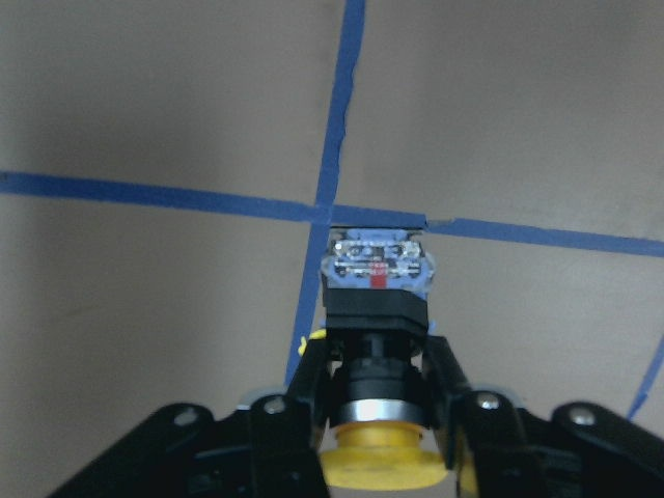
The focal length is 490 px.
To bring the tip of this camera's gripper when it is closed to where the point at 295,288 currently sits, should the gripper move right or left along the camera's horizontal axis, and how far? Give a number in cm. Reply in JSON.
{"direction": "left", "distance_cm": 3.5}

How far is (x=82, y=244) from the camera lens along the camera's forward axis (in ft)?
0.73

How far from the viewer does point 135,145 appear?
0.21 meters

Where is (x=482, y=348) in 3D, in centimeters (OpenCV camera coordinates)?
(8.5, 6.0, 28.9)

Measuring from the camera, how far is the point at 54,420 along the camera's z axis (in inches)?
9.85

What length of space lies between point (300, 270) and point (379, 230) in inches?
3.64

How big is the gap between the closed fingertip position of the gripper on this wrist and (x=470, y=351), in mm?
147

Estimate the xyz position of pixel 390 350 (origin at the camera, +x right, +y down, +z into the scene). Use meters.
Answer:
(0.015, 0.031, 0.145)

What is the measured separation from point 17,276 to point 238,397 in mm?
124

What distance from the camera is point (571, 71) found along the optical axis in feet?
0.79

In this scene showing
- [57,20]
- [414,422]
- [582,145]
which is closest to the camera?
[414,422]

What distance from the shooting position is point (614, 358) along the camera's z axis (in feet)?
1.03

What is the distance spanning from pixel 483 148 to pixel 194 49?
5.67 inches

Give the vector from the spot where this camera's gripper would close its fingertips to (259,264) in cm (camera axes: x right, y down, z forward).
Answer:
(-5.2, -3.0, 8.3)

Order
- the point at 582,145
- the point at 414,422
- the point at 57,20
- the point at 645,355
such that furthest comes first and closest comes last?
the point at 645,355 → the point at 582,145 → the point at 57,20 → the point at 414,422

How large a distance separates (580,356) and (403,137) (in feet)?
0.61

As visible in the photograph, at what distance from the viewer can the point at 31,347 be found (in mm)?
234

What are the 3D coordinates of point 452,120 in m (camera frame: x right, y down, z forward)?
(0.055, -0.062, 0.237)

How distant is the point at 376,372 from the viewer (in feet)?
0.45

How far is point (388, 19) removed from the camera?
0.705 ft

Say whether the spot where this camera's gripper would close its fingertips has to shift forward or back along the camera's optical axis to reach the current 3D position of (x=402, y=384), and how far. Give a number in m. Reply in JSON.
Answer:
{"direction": "back", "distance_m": 0.023}

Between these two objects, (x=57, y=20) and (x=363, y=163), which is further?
(x=363, y=163)

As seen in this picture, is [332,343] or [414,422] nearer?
[414,422]

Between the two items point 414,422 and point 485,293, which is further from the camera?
point 485,293

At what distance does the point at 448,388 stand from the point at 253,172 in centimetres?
14.3

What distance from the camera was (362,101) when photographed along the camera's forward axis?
0.23 metres
